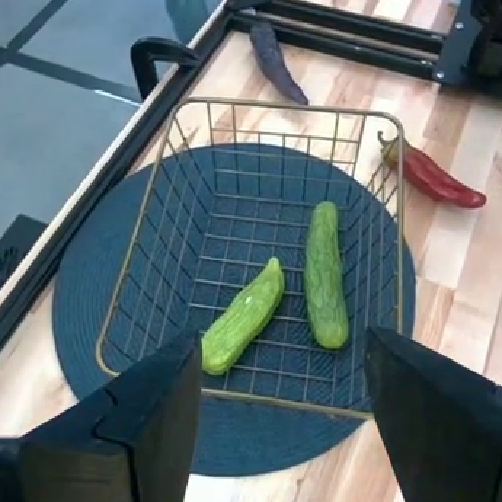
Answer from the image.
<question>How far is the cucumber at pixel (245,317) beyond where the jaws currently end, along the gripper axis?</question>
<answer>Still 30.8 cm.</answer>
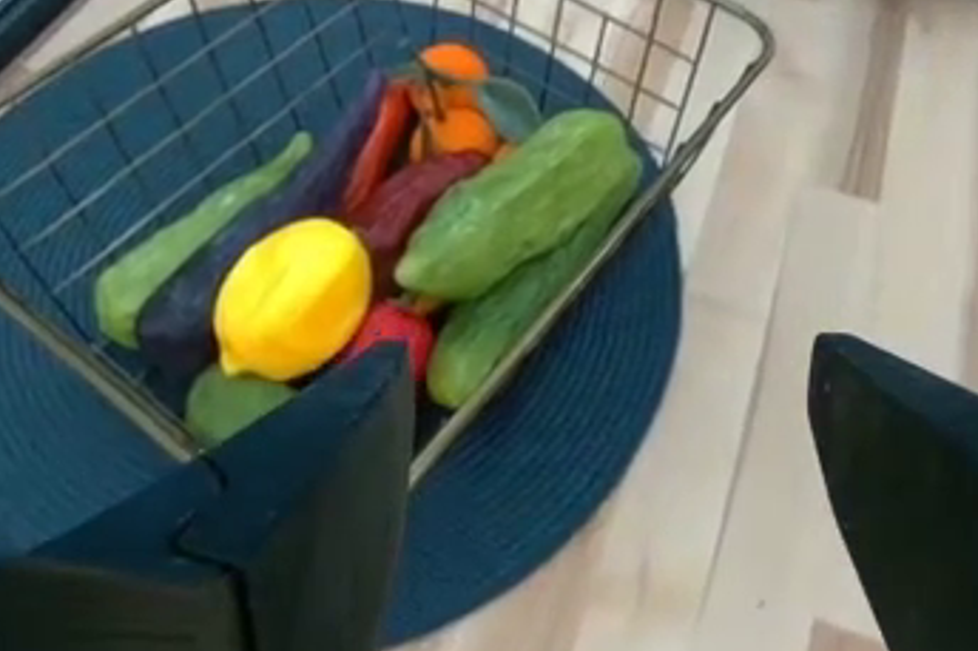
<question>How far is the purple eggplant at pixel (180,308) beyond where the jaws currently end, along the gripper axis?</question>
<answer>Still 25.0 cm.</answer>
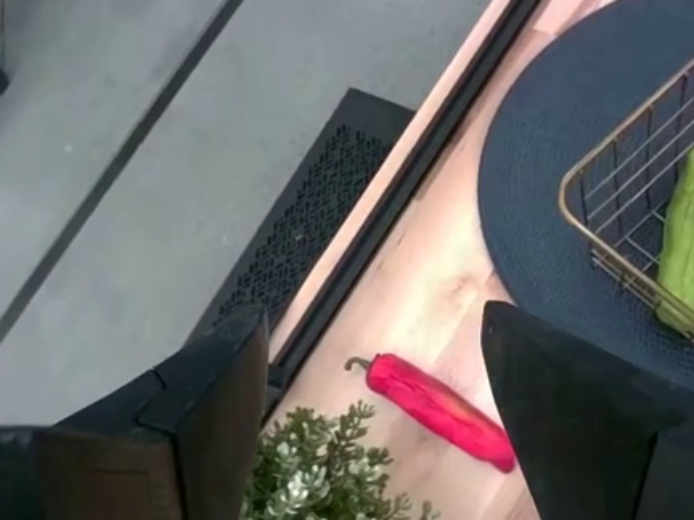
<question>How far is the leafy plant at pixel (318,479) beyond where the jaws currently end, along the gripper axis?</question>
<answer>Still 12.0 cm.</answer>
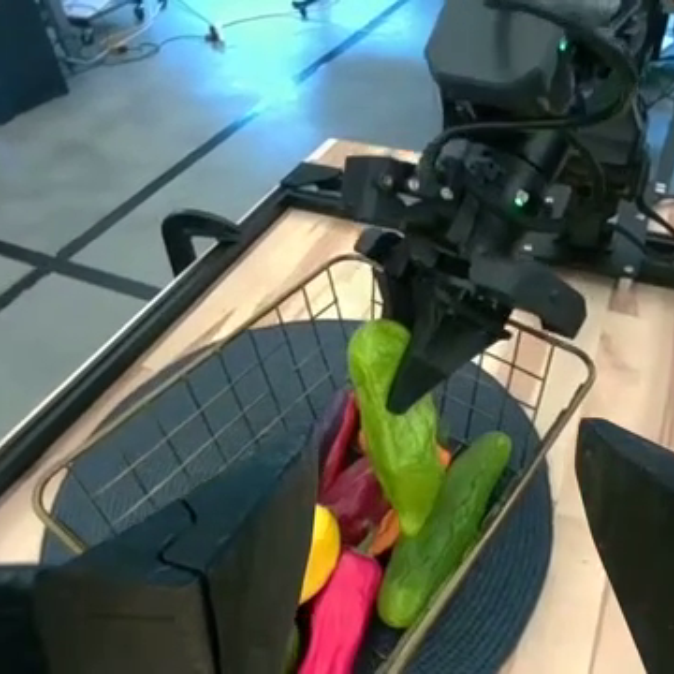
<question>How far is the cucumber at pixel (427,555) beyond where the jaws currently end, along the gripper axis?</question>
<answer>Still 22.6 cm.</answer>
